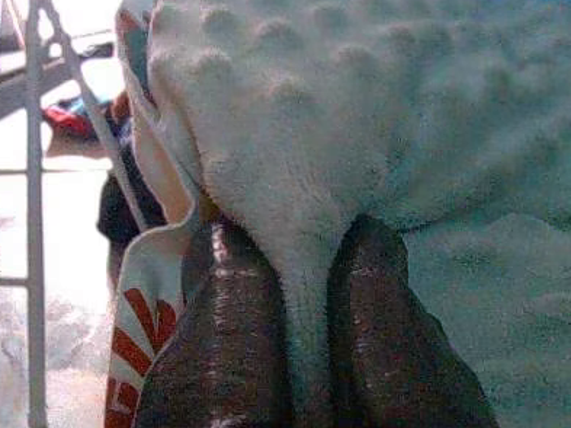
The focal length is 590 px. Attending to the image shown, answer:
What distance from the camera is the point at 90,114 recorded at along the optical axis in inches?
35.07

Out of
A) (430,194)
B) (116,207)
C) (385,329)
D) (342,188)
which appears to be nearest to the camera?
(385,329)

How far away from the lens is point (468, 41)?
0.143 metres

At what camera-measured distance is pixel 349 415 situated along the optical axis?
0.062 metres

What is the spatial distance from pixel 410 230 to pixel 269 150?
33 mm

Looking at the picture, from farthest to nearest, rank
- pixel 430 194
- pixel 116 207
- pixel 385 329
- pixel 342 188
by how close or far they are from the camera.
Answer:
pixel 116 207
pixel 430 194
pixel 342 188
pixel 385 329

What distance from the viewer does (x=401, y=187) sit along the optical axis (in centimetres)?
10.6

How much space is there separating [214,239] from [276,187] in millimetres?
12

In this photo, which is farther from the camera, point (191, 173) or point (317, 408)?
point (191, 173)

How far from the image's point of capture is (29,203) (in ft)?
2.400

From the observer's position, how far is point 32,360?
74.0 centimetres

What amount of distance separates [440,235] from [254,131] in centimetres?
4.0

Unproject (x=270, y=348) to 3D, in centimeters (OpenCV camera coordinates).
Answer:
(-0.2, 1.4, 6.2)

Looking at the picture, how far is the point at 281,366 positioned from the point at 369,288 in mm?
15

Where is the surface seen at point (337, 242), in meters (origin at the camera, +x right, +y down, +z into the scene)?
(0.007, 0.004, 0.081)

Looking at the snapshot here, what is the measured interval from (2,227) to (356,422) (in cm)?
132.6

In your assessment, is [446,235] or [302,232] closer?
[302,232]

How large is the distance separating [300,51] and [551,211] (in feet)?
0.192

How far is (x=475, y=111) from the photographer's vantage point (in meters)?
0.125

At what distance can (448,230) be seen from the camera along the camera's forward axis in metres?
0.109

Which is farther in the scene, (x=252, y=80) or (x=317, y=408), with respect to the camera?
(x=252, y=80)

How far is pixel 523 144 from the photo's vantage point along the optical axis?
5.03 inches

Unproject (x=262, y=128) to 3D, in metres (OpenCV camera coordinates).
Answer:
(-0.004, -0.013, 0.091)
